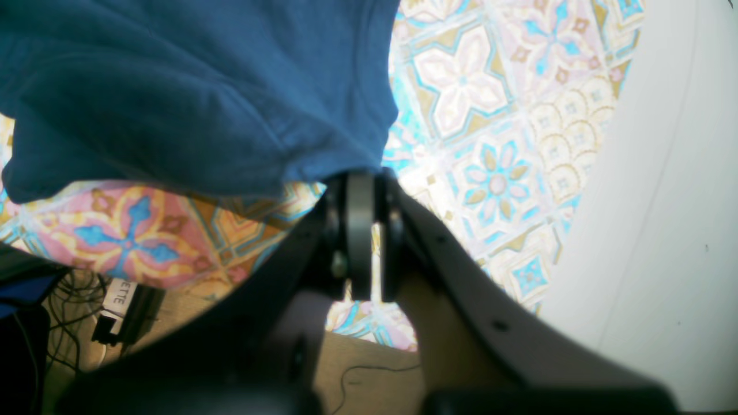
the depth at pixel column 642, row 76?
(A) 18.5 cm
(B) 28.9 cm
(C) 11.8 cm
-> (B)
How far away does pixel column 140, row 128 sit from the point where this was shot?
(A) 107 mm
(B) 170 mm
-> (B)
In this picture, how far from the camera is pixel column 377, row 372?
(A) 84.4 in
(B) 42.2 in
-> (B)
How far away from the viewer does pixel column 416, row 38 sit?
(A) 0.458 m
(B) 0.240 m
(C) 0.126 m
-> (B)
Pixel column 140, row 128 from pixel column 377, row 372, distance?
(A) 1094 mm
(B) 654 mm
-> (A)
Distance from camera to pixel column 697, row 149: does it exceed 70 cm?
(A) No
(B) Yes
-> (A)
